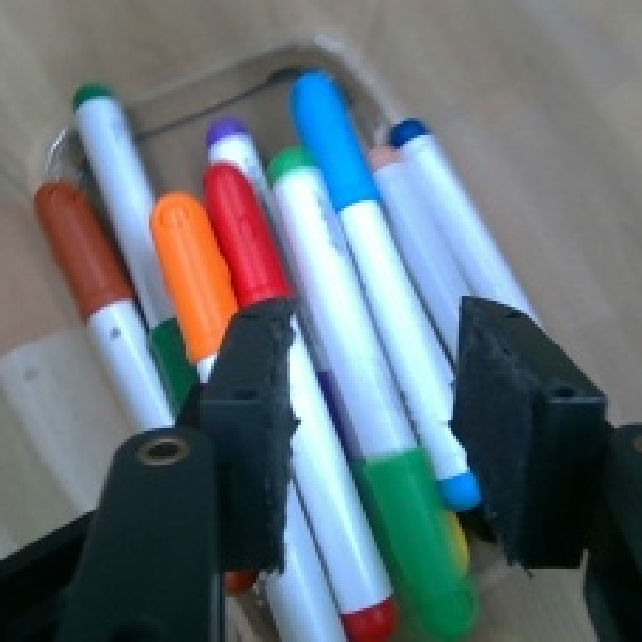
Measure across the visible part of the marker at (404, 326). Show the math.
Actual size ≈ 13.9 cm
Endpoints: (306, 74), (473, 504)
Size in pixels = √((473 - 306)² + (504 - 74)²) = 461 px
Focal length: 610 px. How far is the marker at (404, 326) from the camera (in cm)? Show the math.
Distance = focal length · actual size / size in pixels = 610 · 13.9 / 461 = 18.4 cm
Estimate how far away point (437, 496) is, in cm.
16.4
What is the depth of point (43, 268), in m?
0.201
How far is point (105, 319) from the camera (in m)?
0.179
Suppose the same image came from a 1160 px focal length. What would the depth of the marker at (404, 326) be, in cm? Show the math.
Distance = focal length · actual size / size in pixels = 1160 · 13.9 / 461 = 35.0 cm
